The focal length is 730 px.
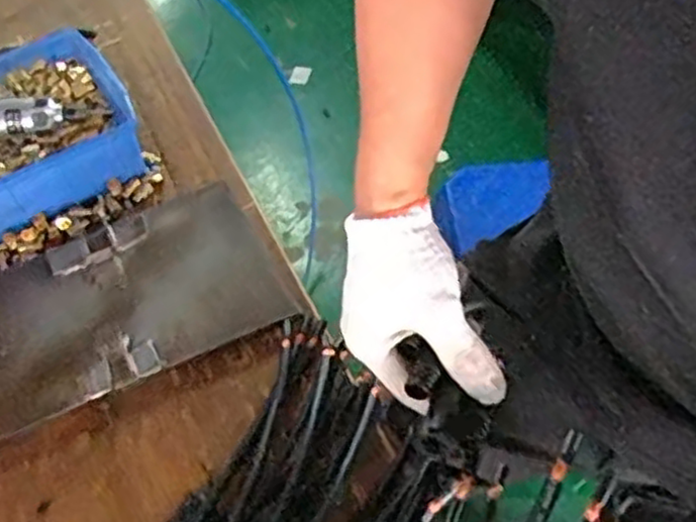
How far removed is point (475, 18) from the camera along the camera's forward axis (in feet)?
1.532

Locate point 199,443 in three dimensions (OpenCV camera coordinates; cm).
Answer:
(-12.1, 14.8, 60.0)

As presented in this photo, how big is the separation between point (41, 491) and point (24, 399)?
77 millimetres

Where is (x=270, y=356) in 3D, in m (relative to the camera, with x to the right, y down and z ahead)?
(-0.068, 0.083, 0.642)

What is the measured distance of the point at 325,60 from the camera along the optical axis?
193.5 centimetres

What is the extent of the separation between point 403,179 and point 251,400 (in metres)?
0.253

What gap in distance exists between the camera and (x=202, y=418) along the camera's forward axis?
24.04 inches

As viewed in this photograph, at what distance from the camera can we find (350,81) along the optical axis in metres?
1.899

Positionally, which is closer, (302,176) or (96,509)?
(96,509)

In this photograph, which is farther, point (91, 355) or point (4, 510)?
point (91, 355)

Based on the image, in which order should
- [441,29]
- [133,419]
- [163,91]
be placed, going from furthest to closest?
[163,91] > [133,419] > [441,29]

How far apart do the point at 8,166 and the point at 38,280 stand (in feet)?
0.518

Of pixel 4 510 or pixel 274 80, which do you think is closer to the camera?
pixel 4 510

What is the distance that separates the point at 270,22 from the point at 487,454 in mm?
1715

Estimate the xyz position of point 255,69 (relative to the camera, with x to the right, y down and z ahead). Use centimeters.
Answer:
(-25.5, -53.0, 197.4)

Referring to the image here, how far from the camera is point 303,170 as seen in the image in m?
1.771

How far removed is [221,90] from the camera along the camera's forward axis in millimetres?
1924

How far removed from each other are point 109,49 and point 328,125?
0.962 meters

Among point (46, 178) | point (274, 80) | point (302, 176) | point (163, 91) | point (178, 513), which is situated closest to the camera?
point (178, 513)

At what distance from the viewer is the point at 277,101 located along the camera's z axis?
1.896 metres

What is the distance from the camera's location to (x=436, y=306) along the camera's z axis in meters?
0.473

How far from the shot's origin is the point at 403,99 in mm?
469

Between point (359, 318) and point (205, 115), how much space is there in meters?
0.431
